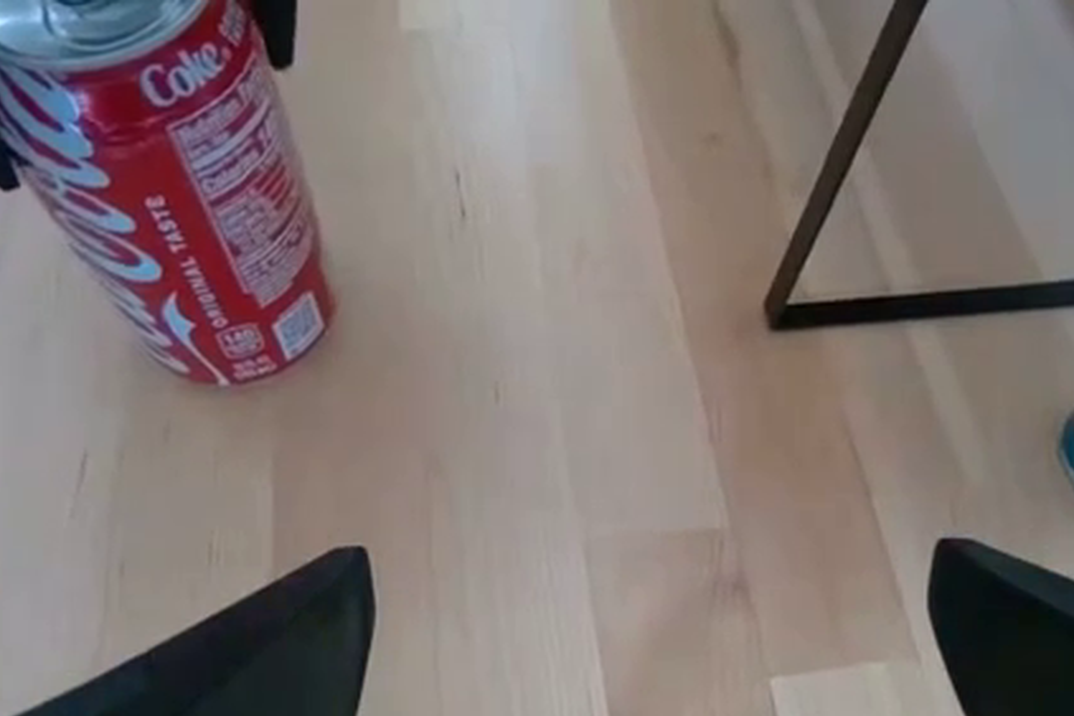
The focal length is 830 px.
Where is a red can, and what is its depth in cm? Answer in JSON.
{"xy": [128, 79], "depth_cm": 16.6}
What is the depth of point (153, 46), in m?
0.164
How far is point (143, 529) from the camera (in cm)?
24.4
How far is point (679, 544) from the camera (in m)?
0.254
